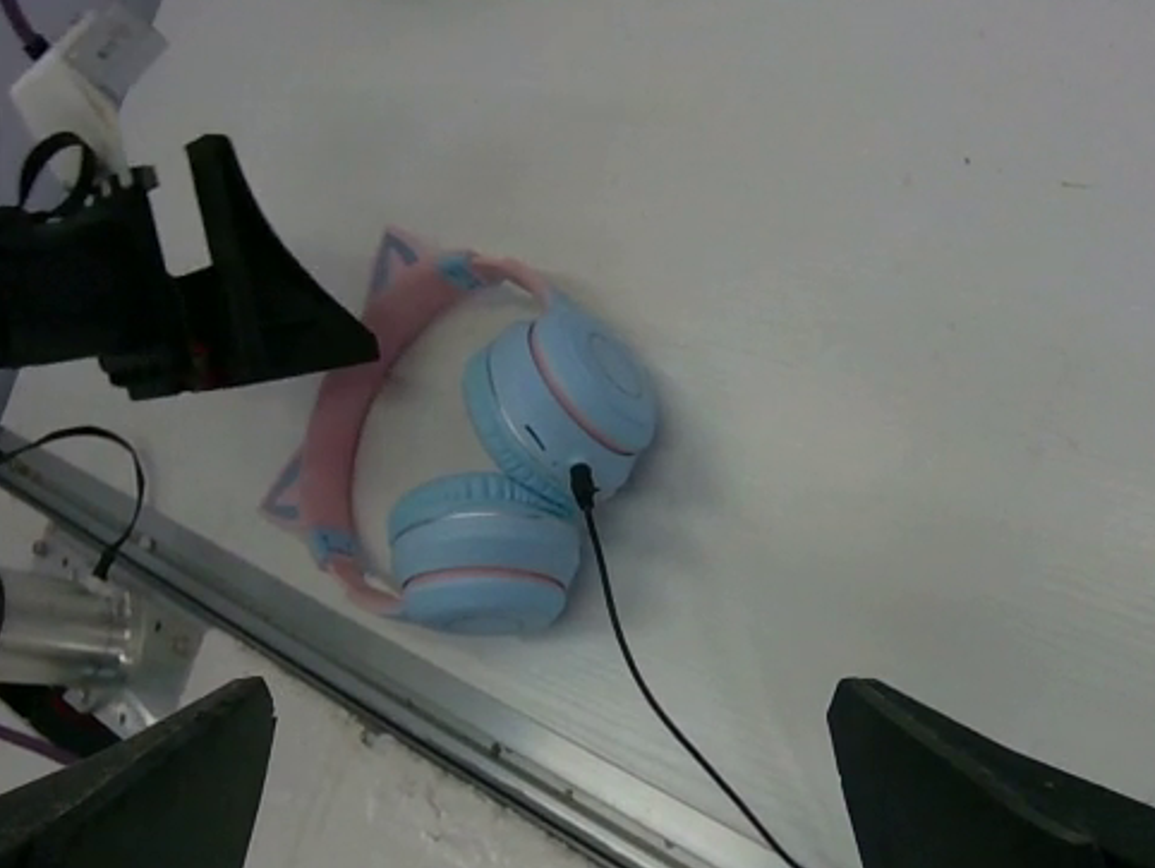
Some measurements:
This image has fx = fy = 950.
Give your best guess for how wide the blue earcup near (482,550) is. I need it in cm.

7.6 cm

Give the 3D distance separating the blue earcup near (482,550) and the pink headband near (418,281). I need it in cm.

18.1 cm

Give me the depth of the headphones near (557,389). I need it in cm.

35.9 cm

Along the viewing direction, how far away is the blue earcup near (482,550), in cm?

36.7 cm

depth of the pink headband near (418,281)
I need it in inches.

18.8 in

